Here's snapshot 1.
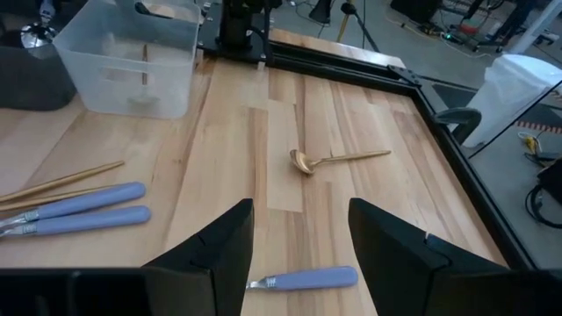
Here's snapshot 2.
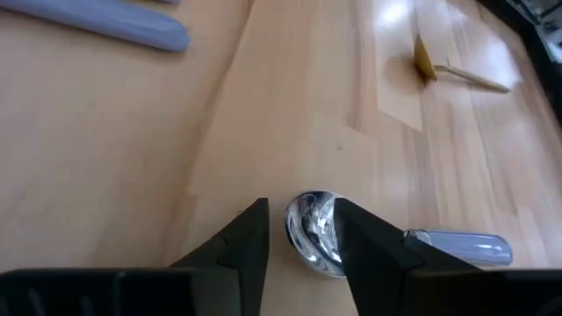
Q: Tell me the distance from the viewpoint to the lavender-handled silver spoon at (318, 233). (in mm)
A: about 105 millimeters
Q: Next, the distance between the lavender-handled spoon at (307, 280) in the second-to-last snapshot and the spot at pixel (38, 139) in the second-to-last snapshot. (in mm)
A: about 316 millimeters
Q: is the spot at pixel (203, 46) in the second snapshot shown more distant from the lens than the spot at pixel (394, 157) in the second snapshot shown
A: no
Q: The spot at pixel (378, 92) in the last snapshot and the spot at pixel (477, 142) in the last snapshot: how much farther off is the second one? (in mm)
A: about 38 millimeters
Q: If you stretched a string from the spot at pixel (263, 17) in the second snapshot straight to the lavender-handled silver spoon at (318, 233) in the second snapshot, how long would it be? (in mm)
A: about 125 millimeters
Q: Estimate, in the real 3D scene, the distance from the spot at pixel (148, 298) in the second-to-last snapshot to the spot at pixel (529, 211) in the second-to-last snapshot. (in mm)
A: about 2358 millimeters
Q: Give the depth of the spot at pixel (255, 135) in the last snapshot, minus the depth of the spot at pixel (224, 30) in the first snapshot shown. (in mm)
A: -353 millimeters
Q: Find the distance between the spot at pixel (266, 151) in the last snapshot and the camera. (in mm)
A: about 125 millimeters
